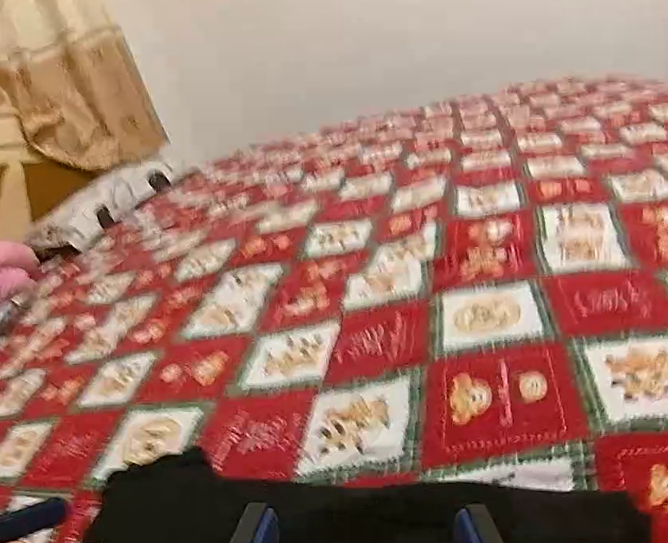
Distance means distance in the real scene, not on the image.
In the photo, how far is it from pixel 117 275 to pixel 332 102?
173.1 cm

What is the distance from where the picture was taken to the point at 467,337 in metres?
0.345

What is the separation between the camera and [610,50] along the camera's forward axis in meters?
1.895

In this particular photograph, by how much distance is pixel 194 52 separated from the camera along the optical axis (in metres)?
2.240

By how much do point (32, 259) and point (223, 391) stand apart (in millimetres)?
775

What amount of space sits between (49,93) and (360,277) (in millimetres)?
1547

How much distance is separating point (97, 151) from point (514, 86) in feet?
4.590

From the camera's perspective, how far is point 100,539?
0.251 meters

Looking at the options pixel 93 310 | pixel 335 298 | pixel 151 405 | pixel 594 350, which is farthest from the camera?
pixel 93 310

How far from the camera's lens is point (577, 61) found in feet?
6.430

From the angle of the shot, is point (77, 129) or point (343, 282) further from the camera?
point (77, 129)

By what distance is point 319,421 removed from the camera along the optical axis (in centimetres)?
32.2

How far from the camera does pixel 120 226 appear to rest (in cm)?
116.0

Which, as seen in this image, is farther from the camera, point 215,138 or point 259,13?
point 215,138

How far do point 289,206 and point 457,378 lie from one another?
538mm

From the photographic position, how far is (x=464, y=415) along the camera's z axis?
0.272 m

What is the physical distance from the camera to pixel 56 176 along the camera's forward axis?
1423 millimetres

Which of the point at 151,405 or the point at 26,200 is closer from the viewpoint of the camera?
the point at 151,405

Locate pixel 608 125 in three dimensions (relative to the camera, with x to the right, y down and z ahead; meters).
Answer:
(0.490, -0.298, 0.782)

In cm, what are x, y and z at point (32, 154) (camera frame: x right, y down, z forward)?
(-95.1, -42.8, 133.5)

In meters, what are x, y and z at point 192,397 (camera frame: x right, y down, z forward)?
(-0.120, 0.101, 0.391)

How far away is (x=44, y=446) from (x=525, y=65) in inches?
90.60

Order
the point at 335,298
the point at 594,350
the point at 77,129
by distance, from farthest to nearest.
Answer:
the point at 77,129, the point at 335,298, the point at 594,350
